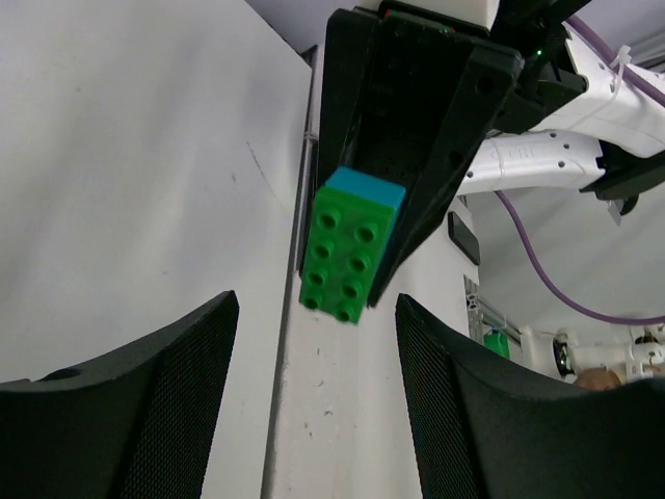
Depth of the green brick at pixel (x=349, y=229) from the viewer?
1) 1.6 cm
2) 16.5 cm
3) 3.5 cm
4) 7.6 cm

2

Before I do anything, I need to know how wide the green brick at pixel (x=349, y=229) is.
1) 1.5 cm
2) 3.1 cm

2

